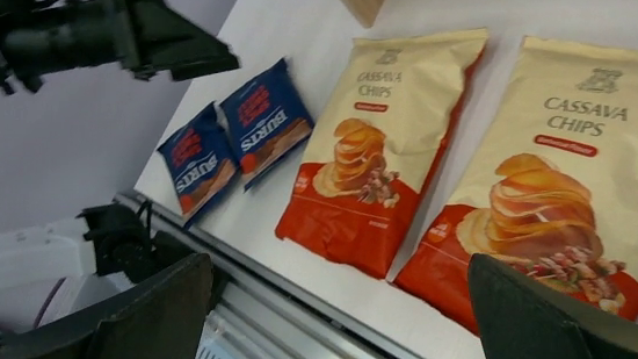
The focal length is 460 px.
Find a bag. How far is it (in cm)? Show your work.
Pixel: (376, 148)
Edges: (326, 258), (426, 37)
Apparent size = √((426 - 326)² + (258 - 37)²) = 243 px
True size ≈ 27.0 cm
Depth = focal length · true size / apparent size = 460 · 27.0 / 243 = 51.1 cm
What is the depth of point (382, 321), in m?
0.450
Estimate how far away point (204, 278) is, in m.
0.140
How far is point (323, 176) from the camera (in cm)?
53.0
